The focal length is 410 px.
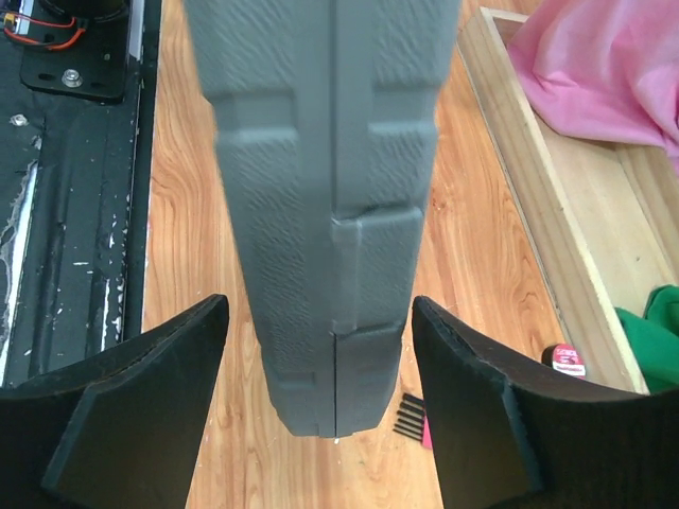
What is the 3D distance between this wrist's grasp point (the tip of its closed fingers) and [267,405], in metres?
0.18

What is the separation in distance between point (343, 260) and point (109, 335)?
0.24 meters

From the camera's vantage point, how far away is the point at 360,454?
309 mm

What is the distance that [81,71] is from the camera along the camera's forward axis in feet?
1.08

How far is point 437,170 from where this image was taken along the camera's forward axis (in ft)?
1.46

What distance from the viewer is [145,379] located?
0.279 ft

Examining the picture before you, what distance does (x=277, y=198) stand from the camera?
9.0 centimetres

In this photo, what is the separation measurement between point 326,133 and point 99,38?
14.41 inches

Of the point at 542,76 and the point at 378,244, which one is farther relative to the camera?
the point at 542,76

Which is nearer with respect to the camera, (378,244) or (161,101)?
(378,244)

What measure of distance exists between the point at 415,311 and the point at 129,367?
0.307 feet

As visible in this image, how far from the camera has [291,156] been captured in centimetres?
8.5

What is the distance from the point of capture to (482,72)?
1.649 feet

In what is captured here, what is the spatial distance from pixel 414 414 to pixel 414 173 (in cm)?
28.7

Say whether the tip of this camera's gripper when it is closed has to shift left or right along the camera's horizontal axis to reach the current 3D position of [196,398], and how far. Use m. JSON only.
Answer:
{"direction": "left", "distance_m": 0.033}

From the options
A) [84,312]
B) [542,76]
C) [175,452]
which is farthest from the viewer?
[542,76]

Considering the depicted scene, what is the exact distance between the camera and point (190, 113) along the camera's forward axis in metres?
0.36

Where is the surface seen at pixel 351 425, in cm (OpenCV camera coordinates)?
(0.6, 7.1, 16.7)

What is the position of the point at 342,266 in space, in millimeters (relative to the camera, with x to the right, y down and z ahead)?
(1, 4, 104)

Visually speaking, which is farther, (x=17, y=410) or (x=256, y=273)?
(x=256, y=273)

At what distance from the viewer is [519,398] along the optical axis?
0.210 feet

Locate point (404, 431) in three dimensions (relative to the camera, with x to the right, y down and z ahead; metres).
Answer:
(0.054, 0.142, 0.326)

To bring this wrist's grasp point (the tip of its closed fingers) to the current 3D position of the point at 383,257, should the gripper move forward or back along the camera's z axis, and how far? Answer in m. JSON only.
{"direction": "back", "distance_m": 0.045}

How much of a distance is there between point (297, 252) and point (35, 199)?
0.917ft

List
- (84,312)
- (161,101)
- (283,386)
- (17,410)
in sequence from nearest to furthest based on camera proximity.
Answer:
1. (17,410)
2. (283,386)
3. (84,312)
4. (161,101)

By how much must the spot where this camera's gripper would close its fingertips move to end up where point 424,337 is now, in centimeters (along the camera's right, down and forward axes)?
(3.4, 0.7, -2.1)

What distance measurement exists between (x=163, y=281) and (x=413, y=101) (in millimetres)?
268
